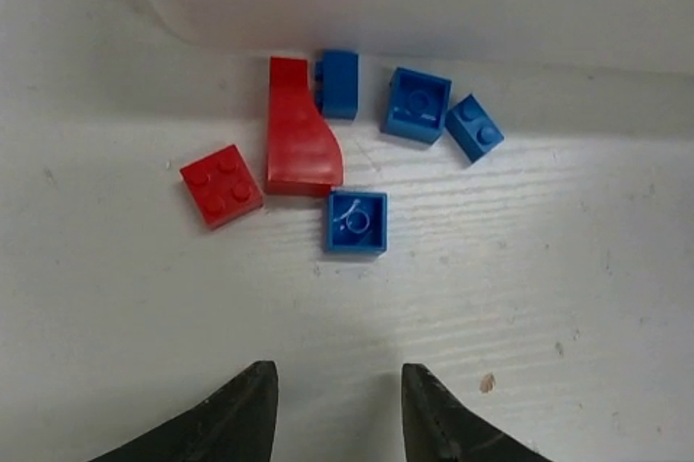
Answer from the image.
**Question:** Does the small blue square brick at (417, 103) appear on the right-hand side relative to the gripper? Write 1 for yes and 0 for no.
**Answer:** 1

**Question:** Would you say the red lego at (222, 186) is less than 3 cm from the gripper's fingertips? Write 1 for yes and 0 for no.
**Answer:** 0

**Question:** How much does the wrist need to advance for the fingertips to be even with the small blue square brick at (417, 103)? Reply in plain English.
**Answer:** About 6.2 cm.

